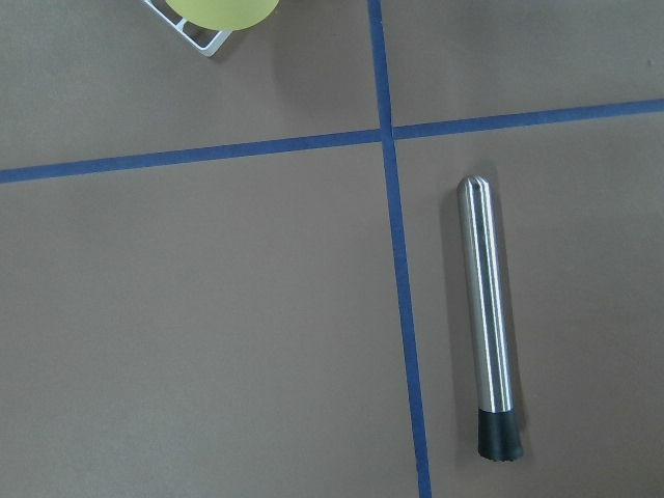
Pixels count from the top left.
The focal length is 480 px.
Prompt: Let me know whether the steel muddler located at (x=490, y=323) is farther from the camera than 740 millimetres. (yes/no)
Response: No

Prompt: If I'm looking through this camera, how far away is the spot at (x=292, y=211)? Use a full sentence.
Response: The distance between the lens and the spot at (x=292, y=211) is 367 millimetres.

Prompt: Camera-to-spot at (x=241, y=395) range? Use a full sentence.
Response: The distance between the lens and the spot at (x=241, y=395) is 369 millimetres.

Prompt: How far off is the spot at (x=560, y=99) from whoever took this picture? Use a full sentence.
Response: From the lens, the spot at (x=560, y=99) is about 366 millimetres away.

